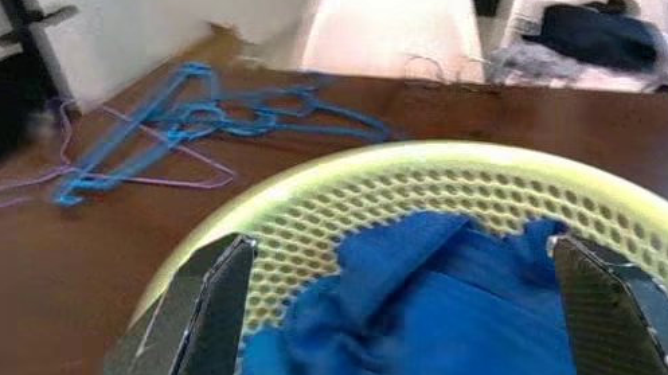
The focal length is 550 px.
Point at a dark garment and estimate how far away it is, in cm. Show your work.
Position in the image: (583, 34)
Endpoints: (542, 25), (656, 50)
Size in pixels = √((656 − 542)² + (50 − 25)²) = 117 px
True size ≈ 19.4 cm
Distance from the camera = focal length × true size / size in pixels = 550 × 19.4 / 117 = 91.2 cm
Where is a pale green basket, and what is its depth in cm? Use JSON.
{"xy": [300, 213], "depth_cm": 36.1}
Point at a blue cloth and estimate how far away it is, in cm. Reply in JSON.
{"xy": [417, 367], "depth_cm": 27.5}
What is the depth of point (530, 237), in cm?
32.4
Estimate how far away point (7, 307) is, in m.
0.45
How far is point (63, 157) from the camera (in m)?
0.64
